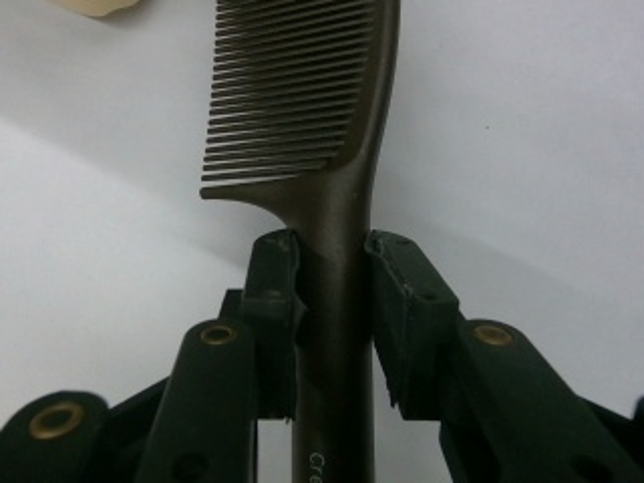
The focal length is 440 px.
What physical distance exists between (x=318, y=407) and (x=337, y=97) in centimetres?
6.4

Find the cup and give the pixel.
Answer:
[95,7]

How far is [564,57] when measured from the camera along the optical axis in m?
0.16

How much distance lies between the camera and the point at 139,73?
15.6 cm

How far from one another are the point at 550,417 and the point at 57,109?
174 mm

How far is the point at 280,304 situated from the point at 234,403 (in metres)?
0.02

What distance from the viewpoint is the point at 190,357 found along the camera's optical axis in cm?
6.3

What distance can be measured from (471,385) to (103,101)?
0.15 metres

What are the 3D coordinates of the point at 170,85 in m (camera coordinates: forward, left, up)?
(0.156, 0.056, 0.057)

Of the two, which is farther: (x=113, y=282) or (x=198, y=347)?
(x=113, y=282)

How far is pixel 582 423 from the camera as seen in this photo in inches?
2.10

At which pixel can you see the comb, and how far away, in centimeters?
(312, 99), 9.5 centimeters

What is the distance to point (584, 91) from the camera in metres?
0.16

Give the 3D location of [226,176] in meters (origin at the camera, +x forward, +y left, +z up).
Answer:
(0.101, 0.022, 0.015)

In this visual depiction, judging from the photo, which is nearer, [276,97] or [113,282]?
[276,97]

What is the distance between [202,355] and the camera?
0.210 feet

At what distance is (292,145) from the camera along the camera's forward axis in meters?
0.09

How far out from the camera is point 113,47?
0.16 m

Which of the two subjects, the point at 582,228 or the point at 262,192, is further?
the point at 582,228
